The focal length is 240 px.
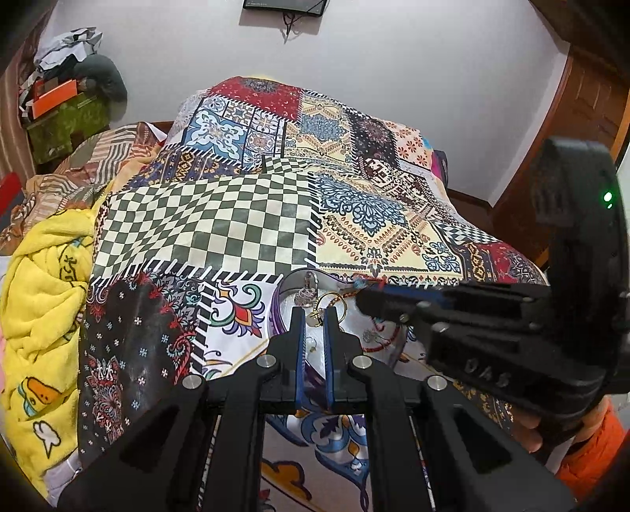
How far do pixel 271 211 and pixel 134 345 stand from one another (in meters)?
0.164

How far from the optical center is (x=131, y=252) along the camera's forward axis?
0.177 meters

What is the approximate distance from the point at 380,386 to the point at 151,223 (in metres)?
0.253

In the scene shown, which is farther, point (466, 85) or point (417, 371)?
point (466, 85)

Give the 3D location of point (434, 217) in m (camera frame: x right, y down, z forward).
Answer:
(0.252, -0.078, 0.468)

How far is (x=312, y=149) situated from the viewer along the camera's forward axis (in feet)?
1.603

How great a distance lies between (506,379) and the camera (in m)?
0.054

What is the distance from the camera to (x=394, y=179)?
1.771 ft

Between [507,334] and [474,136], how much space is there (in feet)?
6.181

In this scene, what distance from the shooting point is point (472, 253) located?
266 mm

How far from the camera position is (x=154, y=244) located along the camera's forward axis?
0.574ft

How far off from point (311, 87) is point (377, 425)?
1418 millimetres

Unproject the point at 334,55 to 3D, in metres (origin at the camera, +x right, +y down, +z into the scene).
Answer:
(0.095, -1.045, 0.959)

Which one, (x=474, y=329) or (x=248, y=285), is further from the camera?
(x=248, y=285)

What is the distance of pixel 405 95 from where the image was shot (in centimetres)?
114.7

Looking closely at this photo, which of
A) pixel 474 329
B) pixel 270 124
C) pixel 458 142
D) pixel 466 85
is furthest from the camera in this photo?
pixel 458 142

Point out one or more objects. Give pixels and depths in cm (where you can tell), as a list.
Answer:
- gold hoop earring (331, 305)
- silver pendant (306, 294): 17.3 cm
- yellow blanket (39, 315)
- heart-shaped purple-rimmed tray (278, 305): 15.6 cm
- red-and-gold bangle (381, 346)

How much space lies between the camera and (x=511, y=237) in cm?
148.8
